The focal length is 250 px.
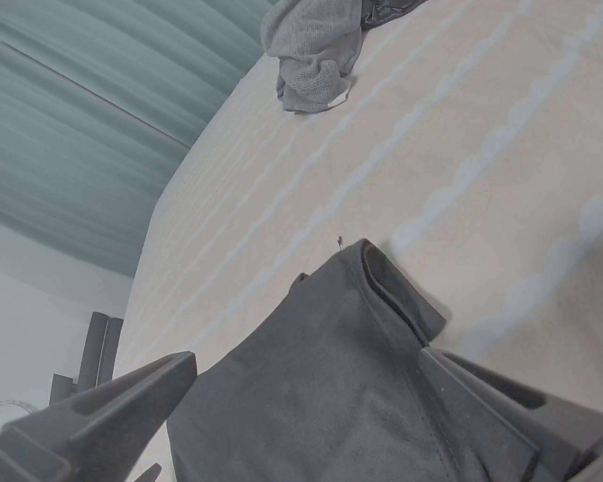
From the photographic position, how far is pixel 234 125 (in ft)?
2.053

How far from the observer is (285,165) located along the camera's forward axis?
309 millimetres

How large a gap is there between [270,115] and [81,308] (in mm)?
2472

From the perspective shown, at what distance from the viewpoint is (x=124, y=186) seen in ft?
5.112

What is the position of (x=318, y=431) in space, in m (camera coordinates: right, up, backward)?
(0.010, -0.117, -0.128)

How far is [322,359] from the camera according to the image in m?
0.149

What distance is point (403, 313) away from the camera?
12.2cm

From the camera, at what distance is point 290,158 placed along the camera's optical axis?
0.306m

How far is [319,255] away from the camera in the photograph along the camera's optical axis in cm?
20.6

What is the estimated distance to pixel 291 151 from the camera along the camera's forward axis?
0.313m

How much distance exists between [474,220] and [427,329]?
68 mm

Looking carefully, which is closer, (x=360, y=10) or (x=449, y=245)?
(x=449, y=245)

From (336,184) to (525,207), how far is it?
0.154 metres

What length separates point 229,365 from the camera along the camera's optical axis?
219 mm

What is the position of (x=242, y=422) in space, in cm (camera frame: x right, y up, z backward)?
(-5.0, -15.4, -17.7)

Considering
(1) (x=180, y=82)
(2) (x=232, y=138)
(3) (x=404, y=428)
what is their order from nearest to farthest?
(3) (x=404, y=428)
(2) (x=232, y=138)
(1) (x=180, y=82)

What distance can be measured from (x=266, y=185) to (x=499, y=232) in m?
0.272

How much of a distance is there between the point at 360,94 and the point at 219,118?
0.841 m

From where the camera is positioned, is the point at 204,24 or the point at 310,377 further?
the point at 204,24

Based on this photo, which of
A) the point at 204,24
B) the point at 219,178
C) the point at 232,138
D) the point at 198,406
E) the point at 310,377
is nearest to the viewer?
the point at 310,377

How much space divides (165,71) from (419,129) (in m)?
1.547

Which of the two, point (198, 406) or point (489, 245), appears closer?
point (489, 245)

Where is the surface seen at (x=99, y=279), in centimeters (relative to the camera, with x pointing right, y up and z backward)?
(-198.3, -38.6, -197.8)
